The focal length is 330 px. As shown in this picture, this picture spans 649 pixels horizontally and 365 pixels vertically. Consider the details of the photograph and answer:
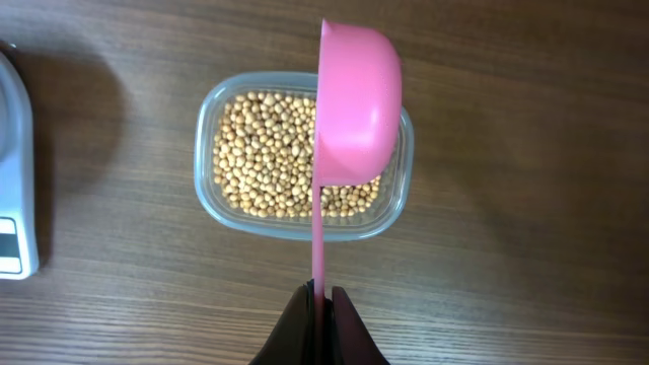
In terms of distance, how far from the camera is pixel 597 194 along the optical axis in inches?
13.30

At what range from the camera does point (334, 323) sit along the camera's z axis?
7.0cm

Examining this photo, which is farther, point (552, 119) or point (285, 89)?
point (552, 119)

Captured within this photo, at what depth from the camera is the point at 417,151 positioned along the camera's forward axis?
32.0 cm

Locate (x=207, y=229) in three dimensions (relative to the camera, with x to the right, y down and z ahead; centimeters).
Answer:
(-11.0, 4.6, 31.8)

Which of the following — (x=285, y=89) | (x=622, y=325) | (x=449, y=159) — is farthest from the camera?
(x=622, y=325)

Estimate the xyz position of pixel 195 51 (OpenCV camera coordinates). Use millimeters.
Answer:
(-114, -119, 297)

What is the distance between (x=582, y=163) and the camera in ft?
1.092

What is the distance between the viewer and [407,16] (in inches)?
12.00

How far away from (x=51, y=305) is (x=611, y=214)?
22.71 inches

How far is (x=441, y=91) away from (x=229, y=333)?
319mm

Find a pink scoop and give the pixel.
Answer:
[355, 101]

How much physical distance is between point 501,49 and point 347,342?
0.342 meters

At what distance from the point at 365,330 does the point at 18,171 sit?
0.345 metres

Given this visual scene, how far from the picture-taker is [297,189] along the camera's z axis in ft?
0.865

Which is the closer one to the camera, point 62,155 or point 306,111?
point 306,111

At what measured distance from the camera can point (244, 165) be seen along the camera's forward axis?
247 mm

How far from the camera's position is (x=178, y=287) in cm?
32.4

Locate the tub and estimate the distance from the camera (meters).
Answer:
[304,157], 0.266 meters
